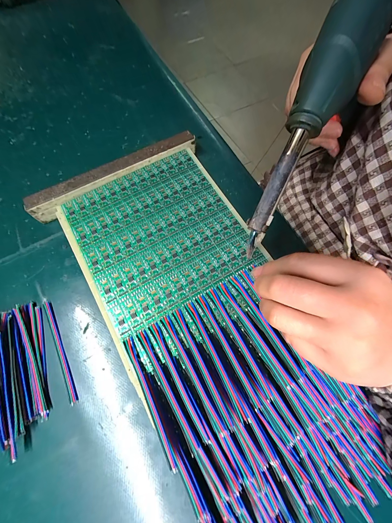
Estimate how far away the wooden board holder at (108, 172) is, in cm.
25.2
